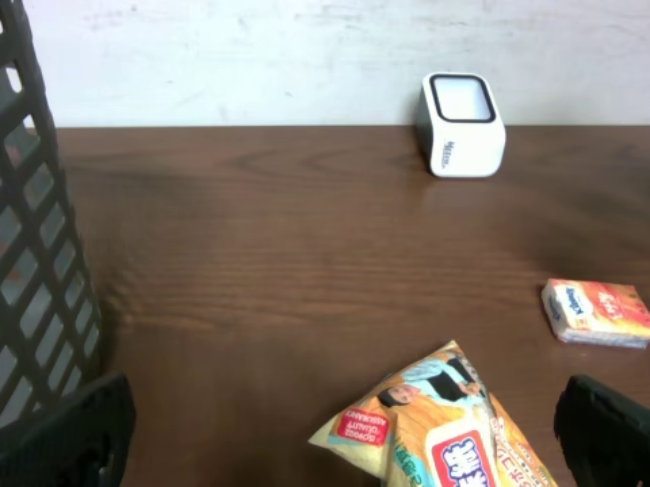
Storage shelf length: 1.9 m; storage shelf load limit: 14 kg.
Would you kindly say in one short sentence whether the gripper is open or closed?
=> The gripper is open.
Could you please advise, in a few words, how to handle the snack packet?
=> Grip gently to avoid crushing it.
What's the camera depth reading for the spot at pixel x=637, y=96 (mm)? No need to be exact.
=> 613 millimeters
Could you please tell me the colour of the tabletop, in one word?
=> Brown
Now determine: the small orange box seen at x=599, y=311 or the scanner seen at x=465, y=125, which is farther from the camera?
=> the scanner
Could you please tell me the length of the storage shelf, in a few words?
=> 1.9 m
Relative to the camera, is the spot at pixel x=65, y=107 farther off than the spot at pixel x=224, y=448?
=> yes
